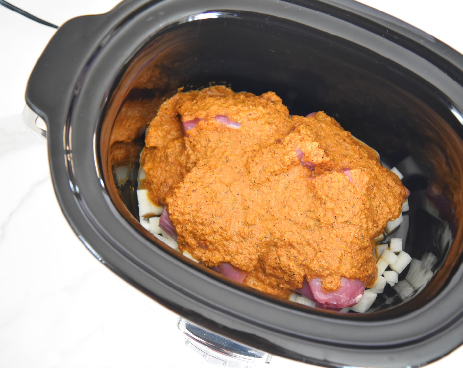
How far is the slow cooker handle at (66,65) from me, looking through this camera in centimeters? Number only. 40.3
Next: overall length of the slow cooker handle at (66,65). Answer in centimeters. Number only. 11.0
